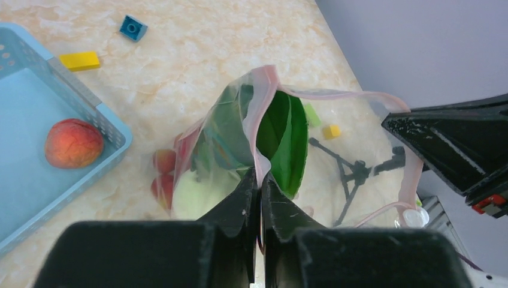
From the wrist camera view, how far is the red-yellow fruit at column 75, row 141 from the fingertips? A rough figure will do. Answer: Around 285mm, I'd say.
I need to line up with the blue block. How far sideways? A rough figure will do. Answer: 222mm to the left.
If the hand keeps moving straight where it points, how far until the fingertips are level with the blue block? A rough figure will do. Answer: The blue block is 366mm ahead.
